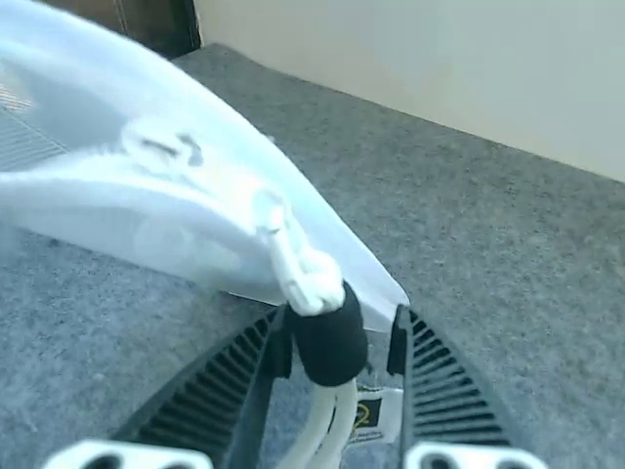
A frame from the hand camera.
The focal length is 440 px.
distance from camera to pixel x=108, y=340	25.6 centimeters
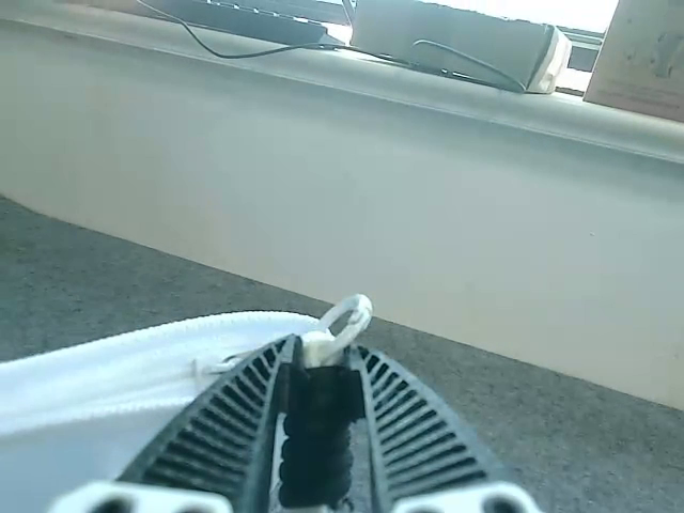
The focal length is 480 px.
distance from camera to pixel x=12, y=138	58.6 centimeters
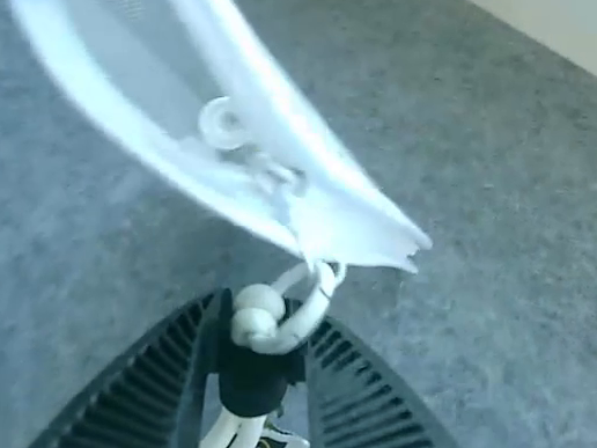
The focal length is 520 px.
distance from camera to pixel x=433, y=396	24.1 centimeters
